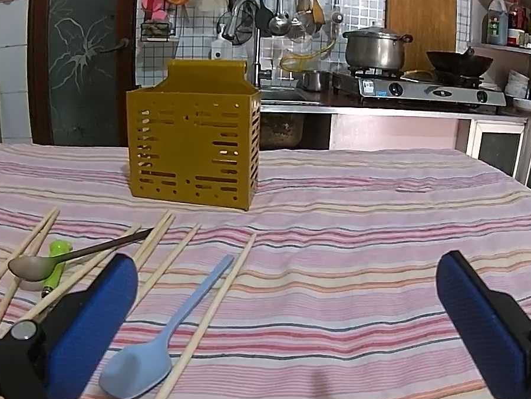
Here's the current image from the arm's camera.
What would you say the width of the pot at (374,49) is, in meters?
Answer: Best guess: 0.233 meters.
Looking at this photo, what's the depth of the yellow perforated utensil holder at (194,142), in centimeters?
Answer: The depth is 40.3 centimeters.
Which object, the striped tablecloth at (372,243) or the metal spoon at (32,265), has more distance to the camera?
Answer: It would be the striped tablecloth.
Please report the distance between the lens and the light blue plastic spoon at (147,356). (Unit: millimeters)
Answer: About 184 millimeters.
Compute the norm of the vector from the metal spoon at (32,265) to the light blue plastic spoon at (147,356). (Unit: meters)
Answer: They're about 0.126 meters apart.
